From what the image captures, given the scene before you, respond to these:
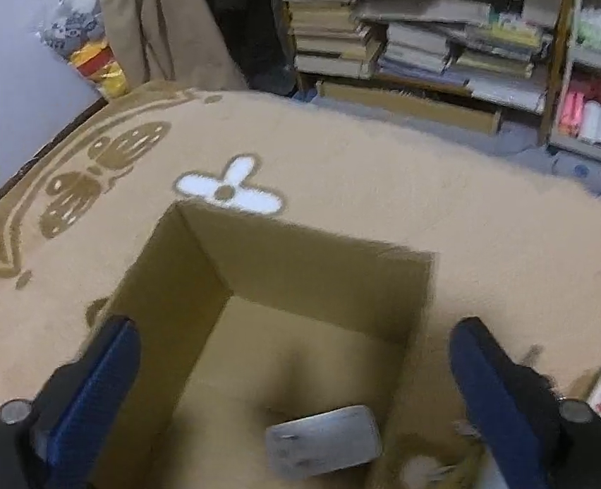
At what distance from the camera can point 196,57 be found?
1.043 metres

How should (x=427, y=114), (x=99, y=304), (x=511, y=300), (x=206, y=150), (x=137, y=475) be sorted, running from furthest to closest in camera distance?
(x=427, y=114), (x=206, y=150), (x=99, y=304), (x=511, y=300), (x=137, y=475)

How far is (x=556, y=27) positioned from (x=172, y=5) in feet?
2.997

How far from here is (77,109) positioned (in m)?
1.147

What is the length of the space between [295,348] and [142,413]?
10.8 centimetres

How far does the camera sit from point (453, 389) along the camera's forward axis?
0.253 metres

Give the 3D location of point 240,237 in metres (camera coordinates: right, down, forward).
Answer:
(-0.032, -0.004, 0.235)

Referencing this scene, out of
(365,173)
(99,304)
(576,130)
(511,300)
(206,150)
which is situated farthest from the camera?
(576,130)

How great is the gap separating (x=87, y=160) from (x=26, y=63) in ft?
2.581

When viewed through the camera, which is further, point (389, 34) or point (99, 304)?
point (389, 34)

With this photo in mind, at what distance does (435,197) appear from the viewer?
0.349 meters

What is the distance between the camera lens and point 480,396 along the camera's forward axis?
88 millimetres

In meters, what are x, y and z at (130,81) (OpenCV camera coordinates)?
(-0.458, -0.431, 1.047)

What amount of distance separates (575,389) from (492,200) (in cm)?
17.1

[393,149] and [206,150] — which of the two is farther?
[206,150]

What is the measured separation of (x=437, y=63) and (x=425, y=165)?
68.1cm

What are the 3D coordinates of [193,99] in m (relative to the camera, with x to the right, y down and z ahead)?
(-0.135, -0.181, 0.515)

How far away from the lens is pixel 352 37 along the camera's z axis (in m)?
0.935

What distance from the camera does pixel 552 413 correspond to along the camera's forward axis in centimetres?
7.0

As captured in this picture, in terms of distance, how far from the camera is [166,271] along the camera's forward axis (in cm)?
23.5

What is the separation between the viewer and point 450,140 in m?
0.985

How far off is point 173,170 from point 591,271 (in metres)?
0.388

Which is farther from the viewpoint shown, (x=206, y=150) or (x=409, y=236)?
(x=206, y=150)
